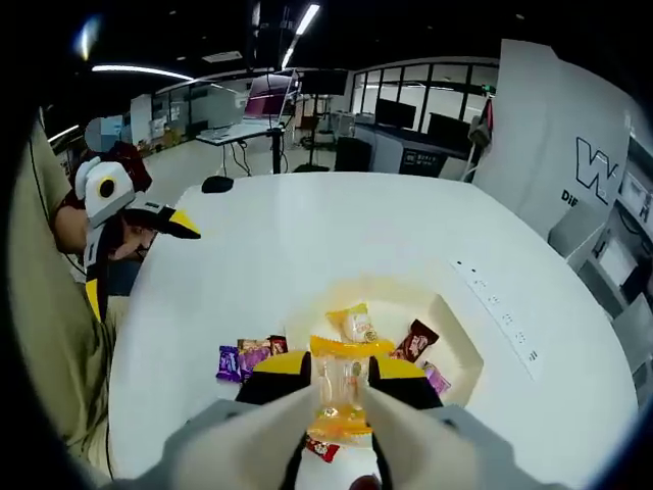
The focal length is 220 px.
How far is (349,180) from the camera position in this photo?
0.622m

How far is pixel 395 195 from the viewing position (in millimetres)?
574

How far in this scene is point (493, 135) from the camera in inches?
63.21

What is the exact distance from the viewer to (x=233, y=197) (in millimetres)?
480

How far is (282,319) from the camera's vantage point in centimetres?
24.7

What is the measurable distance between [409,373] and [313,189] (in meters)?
0.520

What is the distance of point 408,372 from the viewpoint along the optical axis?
3.41 inches

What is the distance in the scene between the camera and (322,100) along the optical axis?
3.788 m

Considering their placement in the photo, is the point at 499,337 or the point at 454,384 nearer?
the point at 454,384

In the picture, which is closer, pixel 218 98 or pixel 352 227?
pixel 352 227

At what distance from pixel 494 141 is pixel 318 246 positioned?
2.493m

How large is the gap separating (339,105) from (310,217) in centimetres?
558.6

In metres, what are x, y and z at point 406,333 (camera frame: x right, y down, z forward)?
(0.086, 0.094, 0.240)

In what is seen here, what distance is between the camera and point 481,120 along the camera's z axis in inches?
63.35

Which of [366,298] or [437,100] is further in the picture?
[437,100]

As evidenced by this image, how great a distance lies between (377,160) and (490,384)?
2.499 metres

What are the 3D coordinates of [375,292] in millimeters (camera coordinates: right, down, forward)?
(51, 46, 270)

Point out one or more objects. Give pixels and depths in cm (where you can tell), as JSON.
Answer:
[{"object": "cream hexagonal tray", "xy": [467, 345], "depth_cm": 20.1}, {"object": "orange-wrapped candy", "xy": [340, 386]}, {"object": "yellow-wrapped snack", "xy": [352, 323], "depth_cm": 22.3}]
